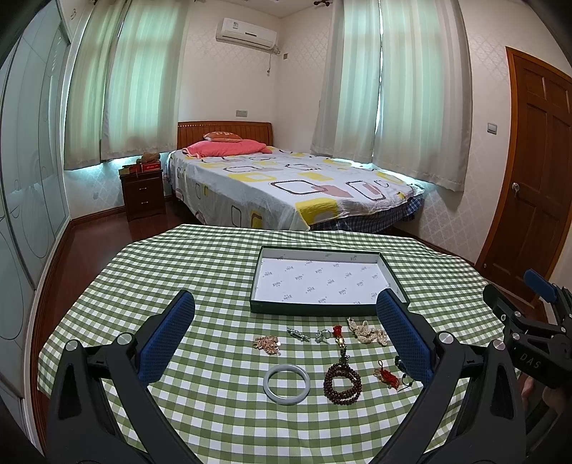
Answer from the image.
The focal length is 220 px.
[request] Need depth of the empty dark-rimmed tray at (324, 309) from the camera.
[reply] 39 cm
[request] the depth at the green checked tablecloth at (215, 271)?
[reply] 51 cm
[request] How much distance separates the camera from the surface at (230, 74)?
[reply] 226 cm
